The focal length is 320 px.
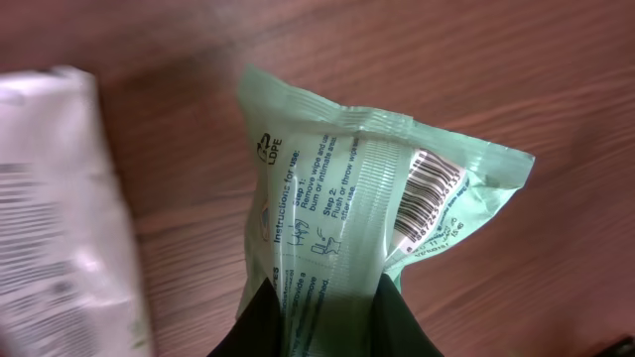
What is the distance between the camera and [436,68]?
240 millimetres

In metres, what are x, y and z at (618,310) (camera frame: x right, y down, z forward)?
(0.382, 0.168, 0.408)

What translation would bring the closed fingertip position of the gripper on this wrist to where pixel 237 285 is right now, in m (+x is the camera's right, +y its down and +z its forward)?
(-0.059, 0.045, 0.143)

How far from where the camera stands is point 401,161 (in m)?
0.082

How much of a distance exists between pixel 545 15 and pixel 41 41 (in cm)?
34.4

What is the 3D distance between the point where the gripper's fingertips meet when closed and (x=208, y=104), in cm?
14.8

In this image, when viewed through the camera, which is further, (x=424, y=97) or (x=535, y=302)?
(x=535, y=302)

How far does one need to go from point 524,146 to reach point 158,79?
0.297 m

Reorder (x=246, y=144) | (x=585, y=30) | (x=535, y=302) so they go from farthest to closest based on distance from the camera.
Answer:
(x=535, y=302)
(x=585, y=30)
(x=246, y=144)

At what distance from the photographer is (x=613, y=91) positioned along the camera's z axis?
30.2 centimetres

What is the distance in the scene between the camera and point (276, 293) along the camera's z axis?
78 mm

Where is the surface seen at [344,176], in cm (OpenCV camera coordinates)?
(0.6, -0.1, 8.1)

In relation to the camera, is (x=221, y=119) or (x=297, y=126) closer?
(x=297, y=126)

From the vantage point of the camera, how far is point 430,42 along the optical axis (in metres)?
0.233

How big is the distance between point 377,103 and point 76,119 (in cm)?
18.8

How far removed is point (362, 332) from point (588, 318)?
1.535 ft

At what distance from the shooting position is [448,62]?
9.52 inches

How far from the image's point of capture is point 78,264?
201mm

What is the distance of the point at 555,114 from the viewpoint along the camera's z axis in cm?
28.7

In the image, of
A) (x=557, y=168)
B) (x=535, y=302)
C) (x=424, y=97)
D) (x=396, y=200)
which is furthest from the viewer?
(x=535, y=302)

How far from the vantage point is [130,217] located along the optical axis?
0.203m

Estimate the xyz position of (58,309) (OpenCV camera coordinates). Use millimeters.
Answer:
(-168, 84, 205)

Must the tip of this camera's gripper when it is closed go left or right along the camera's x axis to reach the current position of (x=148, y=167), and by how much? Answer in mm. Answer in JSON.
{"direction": "left", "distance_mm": 105}

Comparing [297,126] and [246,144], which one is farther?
[246,144]

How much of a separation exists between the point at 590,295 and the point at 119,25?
0.529 m

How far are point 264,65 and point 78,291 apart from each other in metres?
0.187

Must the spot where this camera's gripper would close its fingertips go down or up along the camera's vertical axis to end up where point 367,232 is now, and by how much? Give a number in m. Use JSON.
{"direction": "up", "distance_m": 0.021}
